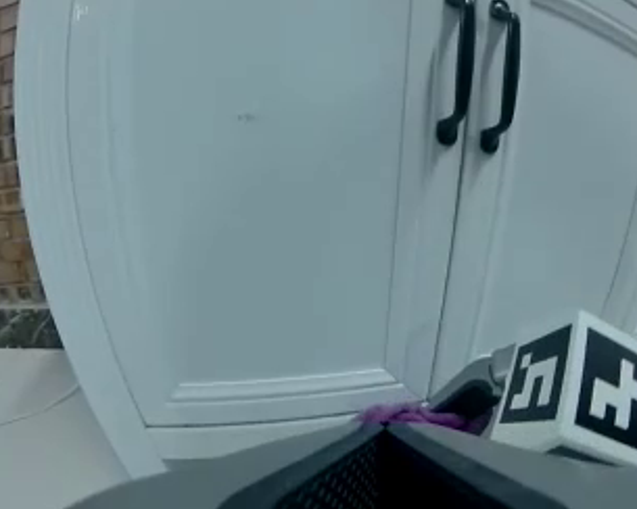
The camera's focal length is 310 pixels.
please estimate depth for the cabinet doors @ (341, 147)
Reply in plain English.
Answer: Measured from the camera, the cabinet doors @ (341, 147) is 21.6 cm away.
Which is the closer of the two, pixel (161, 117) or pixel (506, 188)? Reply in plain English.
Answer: Of pixel (506, 188) and pixel (161, 117), the one nearer the lens is pixel (161, 117).
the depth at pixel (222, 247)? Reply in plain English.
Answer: The range from the camera to pixel (222, 247) is 23.2 cm.
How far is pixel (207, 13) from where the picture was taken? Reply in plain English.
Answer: Pixel (207, 13) is at a depth of 18.0 cm.
